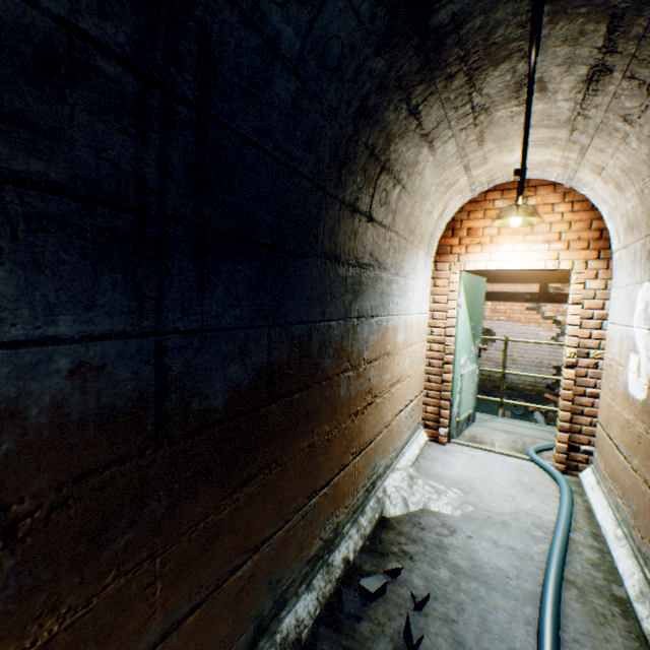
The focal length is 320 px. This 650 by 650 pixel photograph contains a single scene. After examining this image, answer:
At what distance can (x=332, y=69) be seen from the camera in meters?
1.37

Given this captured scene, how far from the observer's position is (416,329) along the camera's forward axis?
3.56 meters

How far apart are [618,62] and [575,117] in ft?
2.06

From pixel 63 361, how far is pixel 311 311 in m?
1.05

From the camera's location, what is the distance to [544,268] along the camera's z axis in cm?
337

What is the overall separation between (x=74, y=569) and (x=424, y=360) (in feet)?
12.1

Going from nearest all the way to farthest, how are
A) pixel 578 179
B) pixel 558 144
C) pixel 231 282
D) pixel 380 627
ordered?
pixel 231 282, pixel 380 627, pixel 558 144, pixel 578 179

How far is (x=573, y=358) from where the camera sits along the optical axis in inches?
130

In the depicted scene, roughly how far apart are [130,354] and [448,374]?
3.66 m

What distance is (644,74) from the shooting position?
5.31 feet

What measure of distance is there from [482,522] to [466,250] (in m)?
2.73

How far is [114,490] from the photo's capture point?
854 mm

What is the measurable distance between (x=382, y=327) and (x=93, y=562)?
2.12m

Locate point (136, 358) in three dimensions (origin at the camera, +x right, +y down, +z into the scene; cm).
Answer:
(-51, 9, 88)

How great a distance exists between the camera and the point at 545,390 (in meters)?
7.45

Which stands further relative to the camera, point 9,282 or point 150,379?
point 150,379

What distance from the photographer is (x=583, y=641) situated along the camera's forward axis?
1688mm

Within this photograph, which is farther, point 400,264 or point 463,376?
point 463,376

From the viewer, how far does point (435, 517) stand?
103 inches

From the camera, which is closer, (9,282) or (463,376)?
(9,282)

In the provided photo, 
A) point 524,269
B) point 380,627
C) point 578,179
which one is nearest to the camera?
point 380,627

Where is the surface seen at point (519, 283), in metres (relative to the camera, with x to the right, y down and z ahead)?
(4.49, -0.95, 7.50)

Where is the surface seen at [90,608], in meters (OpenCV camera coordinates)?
(-0.59, 0.72, 0.83)
